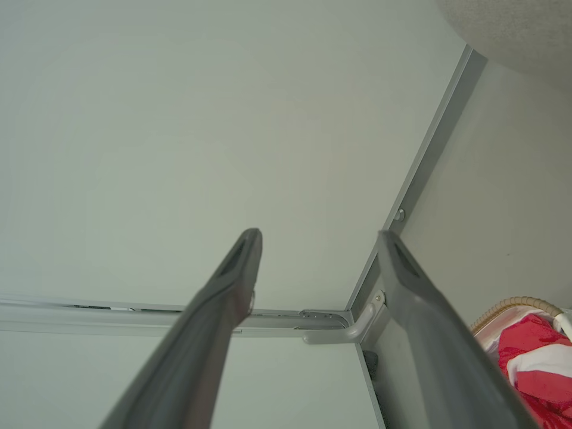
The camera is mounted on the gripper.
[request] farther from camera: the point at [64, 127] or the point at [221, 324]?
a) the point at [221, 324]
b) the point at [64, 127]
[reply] b
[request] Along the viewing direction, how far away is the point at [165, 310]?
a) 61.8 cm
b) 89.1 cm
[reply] b
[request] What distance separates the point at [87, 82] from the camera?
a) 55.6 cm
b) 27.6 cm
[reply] a
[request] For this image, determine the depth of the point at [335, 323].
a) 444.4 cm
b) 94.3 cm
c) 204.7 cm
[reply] b
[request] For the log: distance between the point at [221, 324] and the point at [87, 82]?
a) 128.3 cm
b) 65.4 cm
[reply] b
